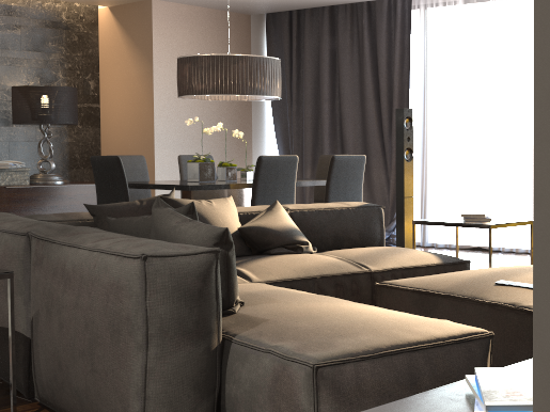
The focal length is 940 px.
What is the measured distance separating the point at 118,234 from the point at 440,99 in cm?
634

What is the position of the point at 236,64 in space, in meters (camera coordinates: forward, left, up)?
(7.17, 0.28, 1.06)

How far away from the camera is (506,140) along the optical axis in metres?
8.90

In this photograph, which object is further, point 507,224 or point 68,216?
point 507,224

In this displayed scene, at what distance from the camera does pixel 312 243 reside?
5.47 meters

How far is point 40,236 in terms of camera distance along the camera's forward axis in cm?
375

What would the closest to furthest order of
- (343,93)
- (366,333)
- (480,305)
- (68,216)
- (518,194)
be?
(366,333) < (480,305) < (68,216) < (518,194) < (343,93)

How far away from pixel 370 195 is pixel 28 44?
3.71m

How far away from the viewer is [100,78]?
10.3m

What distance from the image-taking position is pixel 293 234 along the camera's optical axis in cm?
507

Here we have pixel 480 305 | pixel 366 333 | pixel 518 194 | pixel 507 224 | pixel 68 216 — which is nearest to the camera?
pixel 366 333

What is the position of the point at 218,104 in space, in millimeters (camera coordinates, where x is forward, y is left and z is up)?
(10231, 585, 1088)

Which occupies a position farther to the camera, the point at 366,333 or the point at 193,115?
the point at 193,115

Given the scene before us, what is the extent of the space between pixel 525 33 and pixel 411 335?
6.37m

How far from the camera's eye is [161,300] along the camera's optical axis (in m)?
2.97

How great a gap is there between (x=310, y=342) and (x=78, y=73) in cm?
778

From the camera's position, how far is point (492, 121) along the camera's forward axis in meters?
8.95

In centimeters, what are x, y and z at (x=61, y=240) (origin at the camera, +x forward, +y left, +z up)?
(361, 77, -13)

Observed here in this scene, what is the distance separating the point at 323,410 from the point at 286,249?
2.28m

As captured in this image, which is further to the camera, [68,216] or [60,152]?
[60,152]

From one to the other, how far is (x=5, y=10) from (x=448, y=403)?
8.88 meters

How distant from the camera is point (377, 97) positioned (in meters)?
9.75

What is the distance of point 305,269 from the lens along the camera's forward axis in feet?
15.2
